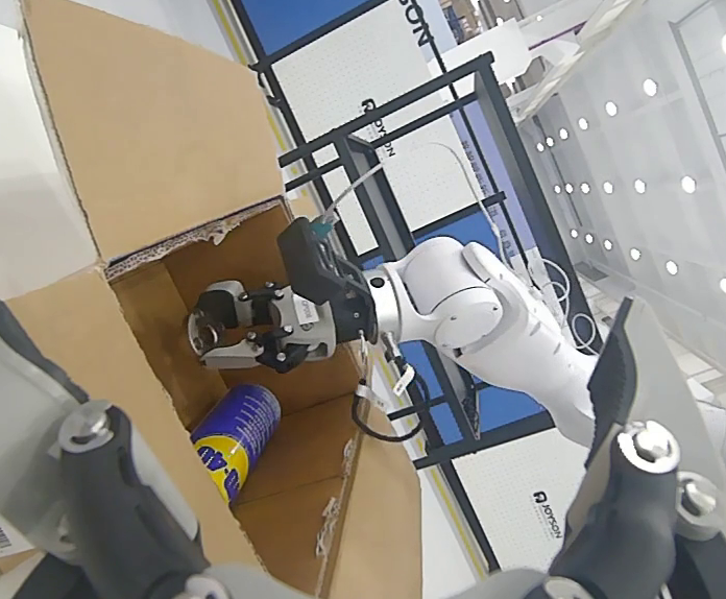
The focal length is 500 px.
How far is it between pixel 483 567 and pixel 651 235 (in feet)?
15.57

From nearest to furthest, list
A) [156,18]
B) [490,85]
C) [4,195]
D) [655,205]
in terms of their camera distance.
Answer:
[4,195] < [490,85] < [156,18] < [655,205]

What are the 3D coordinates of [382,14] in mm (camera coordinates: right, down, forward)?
(118, -1768, 3008)

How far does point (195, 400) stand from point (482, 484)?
10.030 feet

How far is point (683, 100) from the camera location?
4800mm

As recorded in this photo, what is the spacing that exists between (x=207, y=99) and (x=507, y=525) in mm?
3476

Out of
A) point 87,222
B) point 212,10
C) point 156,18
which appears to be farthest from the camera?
point 212,10

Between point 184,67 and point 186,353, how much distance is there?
0.963 ft

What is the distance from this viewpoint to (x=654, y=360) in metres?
0.10

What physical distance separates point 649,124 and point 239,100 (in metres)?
6.26

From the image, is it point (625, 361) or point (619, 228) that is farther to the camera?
point (619, 228)

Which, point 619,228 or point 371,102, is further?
point 619,228

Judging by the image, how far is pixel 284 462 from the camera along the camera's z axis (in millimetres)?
477

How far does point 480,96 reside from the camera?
104.8 centimetres

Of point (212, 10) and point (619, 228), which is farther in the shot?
point (619, 228)

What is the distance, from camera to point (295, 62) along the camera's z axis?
319.7 centimetres

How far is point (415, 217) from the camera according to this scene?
10.577 feet

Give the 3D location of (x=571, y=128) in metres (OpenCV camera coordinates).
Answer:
(2.677, -2.193, 6.234)

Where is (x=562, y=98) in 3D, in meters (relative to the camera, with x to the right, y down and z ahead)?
(2.581, -2.594, 6.244)

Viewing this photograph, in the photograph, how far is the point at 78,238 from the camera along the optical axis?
0.44m

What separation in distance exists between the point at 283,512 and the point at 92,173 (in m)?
0.29

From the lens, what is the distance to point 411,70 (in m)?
3.03

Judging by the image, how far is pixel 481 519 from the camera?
3267 mm
